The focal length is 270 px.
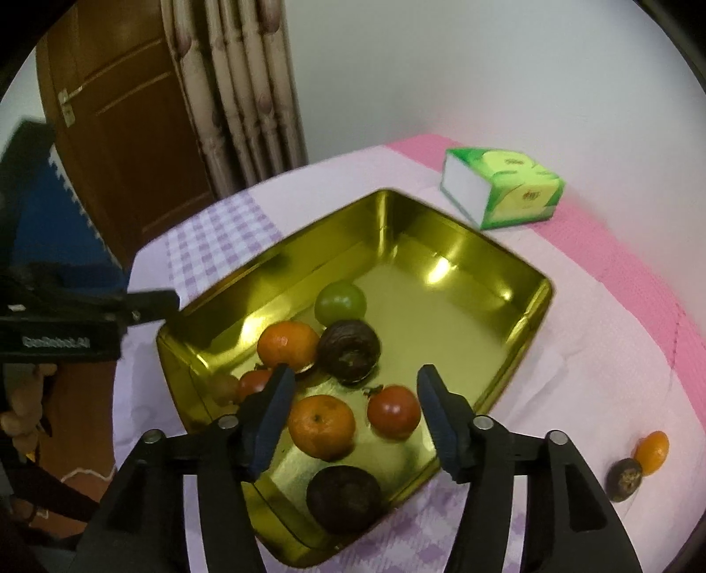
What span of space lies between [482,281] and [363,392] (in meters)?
0.137

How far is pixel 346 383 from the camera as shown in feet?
0.581

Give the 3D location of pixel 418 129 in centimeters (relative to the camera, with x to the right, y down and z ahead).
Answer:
(14.4, -37.5, 51.0)

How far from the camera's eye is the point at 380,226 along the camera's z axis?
26.7 cm

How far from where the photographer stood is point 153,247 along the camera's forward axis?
11.93 inches

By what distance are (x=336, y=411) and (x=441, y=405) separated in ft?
0.244

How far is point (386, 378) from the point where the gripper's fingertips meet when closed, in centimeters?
5.5

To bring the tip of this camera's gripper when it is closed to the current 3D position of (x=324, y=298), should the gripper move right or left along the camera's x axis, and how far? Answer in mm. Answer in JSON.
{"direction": "left", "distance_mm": 21}

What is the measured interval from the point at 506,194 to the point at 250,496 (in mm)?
340

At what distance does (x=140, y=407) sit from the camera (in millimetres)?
165

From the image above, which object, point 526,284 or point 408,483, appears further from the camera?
point 526,284

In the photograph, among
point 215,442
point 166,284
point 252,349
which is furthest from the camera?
point 166,284

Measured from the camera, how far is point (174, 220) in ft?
3.381

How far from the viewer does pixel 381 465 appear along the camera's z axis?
142 mm

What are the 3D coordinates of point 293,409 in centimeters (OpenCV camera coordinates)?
(-3.5, 6.4, 14.6)

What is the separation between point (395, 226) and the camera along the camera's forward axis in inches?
10.42

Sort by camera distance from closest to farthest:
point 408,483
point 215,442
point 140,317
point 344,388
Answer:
1. point 215,442
2. point 140,317
3. point 408,483
4. point 344,388

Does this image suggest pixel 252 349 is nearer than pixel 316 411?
No

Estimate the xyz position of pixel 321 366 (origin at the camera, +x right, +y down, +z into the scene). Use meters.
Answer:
(-0.021, 0.042, 0.166)

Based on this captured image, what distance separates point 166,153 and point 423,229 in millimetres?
1124

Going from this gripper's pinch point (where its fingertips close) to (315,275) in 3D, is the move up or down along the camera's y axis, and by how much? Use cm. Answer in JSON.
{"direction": "up", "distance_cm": 5.6}

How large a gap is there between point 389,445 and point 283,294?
14.6 centimetres

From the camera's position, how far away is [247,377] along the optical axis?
0.156 meters

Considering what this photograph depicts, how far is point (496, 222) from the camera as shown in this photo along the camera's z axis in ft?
0.872

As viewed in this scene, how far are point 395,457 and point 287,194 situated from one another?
0.325 meters

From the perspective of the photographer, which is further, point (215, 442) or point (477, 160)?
point (477, 160)

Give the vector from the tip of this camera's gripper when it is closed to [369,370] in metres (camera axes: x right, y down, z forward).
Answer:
(0.009, 0.009, 0.039)
